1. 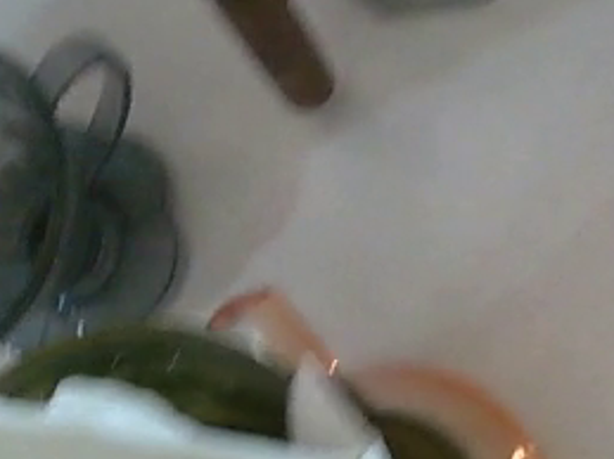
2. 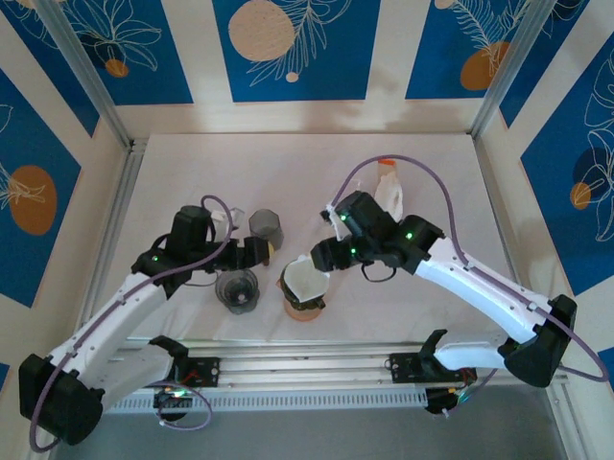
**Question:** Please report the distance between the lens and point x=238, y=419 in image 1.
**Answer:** 15.6 cm.

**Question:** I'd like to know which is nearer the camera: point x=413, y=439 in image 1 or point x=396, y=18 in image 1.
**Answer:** Point x=413, y=439 in image 1.

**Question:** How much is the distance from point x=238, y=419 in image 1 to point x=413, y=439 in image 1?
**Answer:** 6.4 cm.

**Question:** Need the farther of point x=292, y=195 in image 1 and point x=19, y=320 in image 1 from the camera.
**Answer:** Point x=292, y=195 in image 1.

